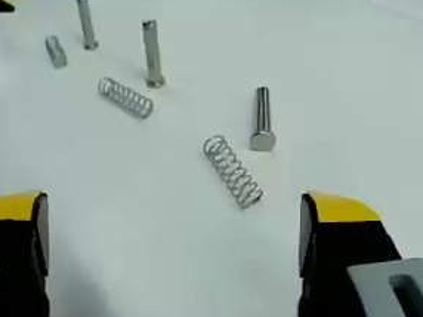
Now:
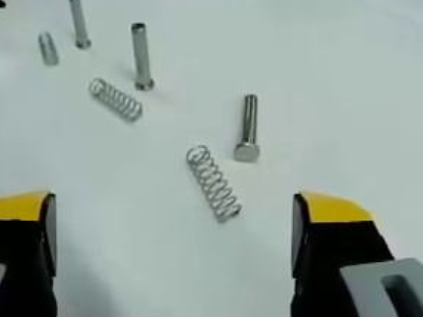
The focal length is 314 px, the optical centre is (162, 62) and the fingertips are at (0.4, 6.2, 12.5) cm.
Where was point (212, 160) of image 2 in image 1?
[229, 149]
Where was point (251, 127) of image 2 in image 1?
[265, 117]
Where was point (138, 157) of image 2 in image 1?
[152, 151]
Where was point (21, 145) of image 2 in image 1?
[31, 145]
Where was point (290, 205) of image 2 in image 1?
[298, 205]
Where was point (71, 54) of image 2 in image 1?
[79, 55]
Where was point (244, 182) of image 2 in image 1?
[261, 171]
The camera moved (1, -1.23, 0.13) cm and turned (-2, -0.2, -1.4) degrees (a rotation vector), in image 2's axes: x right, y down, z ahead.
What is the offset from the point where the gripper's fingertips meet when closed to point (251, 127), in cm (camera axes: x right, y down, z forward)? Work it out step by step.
Same point in image 1: (265, 117)
Lens distortion: small
With the camera's turn undone = (265, 117) rotated by (2, 0.2, 1.4) degrees = (264, 108)
Shift in y = 108 − 127 = -19 px
Pixels from centre = 108 − 62 = 46 px
Depth = (focal length × move down − pixels from centre × move ahead) ÷ shift = (314 × (-1.23) − 46 × 0.13) ÷ (-19) = (-386.22 − 5.98) ÷ (-19) = -392.2 ÷ (-19) = 20.6 cm
Right of the camera ≈ 6.1 cm
Down from the camera ≈ 4.4 cm
Offset = (right, down, depth) − fingertips = (6.1, 4.4, 20.6) − (0.4, 6.2, 12.5) = (5.7, -1.8, 8.1) cm
Would the fingertips close on that exact spot? no
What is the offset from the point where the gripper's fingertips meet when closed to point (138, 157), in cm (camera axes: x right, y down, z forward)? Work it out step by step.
Same point in image 1: (152, 151)
Lens distortion: small
With the camera's turn undone = (152, 151) rotated by (2, 0.2, 1.4) degrees = (151, 139)
Shift in y = 139 − 157 = -18 px
Pixels from centre = 139 − 62 = 77 px
Depth = (focal length × move down − pixels from centre × move ahead) ÷ shift = (314 × (-1.23) − 77 × 0.13) ÷ (-18) = (-386.22 − 10.01) ÷ (-18) = -396.23 ÷ (-18) = 22.0 cm
Right of the camera ≈ -1.8 cm
Down from the camera ≈ 6.9 cm
Offset = (right, down, depth) − fingertips = (-1.8, 6.9, 22.0) − (0.4, 6.2, 12.5) = (-2.2, 0.7, 9.5) cm
Would the fingertips close on that exact spot? no
